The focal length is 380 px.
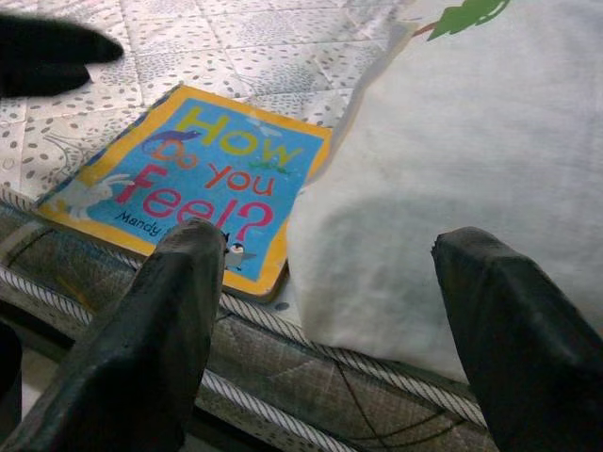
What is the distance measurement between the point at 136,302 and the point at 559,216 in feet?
0.488

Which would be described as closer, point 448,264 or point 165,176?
point 448,264

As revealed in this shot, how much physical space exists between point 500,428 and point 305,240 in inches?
5.49

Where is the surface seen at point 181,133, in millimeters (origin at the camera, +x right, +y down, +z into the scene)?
(-105, -77, 331)

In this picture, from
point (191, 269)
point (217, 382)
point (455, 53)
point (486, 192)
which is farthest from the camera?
point (217, 382)

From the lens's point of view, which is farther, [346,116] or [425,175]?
[346,116]

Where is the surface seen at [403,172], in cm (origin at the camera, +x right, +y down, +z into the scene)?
(4.6, -2.3, 17.6)

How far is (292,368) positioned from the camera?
0.222 m

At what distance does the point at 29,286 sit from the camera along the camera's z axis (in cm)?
30.3

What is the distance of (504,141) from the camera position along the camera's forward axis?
15.7 cm

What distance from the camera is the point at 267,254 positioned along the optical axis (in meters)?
0.257

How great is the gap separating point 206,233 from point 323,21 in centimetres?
52.3

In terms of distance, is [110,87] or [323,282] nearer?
[323,282]

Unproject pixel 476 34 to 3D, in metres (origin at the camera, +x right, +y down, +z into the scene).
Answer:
(0.087, -0.094, 0.191)

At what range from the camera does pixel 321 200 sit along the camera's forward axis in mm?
206

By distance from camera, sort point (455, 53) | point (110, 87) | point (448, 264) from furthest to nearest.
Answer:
point (110, 87) > point (455, 53) > point (448, 264)

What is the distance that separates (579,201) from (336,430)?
179 mm

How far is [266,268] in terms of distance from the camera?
0.249 meters

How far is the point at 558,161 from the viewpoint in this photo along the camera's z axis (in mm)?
145

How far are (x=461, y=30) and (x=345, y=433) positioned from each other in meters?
0.235

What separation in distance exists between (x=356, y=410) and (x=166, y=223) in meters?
0.169

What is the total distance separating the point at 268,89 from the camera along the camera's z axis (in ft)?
1.324

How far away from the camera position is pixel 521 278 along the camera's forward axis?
0.069m
